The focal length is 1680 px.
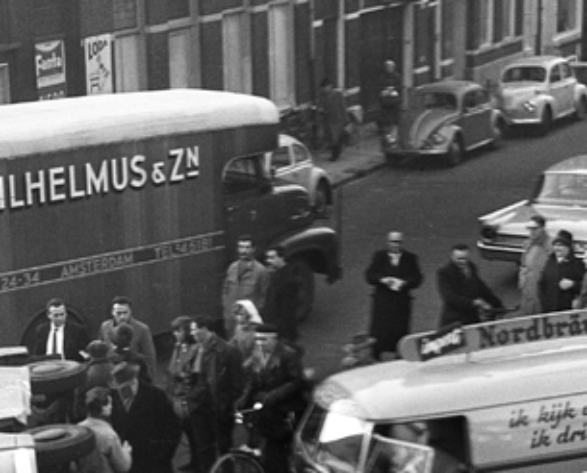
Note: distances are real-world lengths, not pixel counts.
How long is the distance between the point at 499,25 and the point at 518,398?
32.5 metres

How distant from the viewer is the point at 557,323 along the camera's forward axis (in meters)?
13.2

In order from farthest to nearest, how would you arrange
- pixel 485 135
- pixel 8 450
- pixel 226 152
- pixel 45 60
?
pixel 485 135
pixel 45 60
pixel 226 152
pixel 8 450

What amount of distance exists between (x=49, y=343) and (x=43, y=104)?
12.5 ft

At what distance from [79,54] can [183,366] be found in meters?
14.3

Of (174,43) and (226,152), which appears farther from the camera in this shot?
(174,43)

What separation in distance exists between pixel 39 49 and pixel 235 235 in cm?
912

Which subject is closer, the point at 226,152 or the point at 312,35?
the point at 226,152

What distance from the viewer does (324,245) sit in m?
21.9

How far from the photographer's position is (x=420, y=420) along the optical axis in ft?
39.3

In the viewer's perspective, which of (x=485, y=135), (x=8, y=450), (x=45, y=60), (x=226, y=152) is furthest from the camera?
(x=485, y=135)

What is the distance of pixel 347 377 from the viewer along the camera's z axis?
42.0ft

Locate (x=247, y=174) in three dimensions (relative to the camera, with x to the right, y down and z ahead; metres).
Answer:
(-0.56, -0.75, 20.19)

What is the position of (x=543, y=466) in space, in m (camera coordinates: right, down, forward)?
(1.81, 1.67, 12.15)

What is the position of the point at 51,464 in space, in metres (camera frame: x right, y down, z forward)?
(-1.65, 1.55, 11.38)

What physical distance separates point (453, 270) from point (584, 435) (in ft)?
18.7

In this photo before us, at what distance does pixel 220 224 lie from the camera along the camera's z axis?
19.9 meters

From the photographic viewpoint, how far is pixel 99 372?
13.9 m

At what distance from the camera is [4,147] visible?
17478 millimetres

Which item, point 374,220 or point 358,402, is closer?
point 358,402

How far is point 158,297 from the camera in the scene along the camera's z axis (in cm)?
1920

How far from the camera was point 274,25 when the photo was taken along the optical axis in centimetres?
3365

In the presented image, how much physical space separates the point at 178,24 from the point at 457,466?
65.1ft
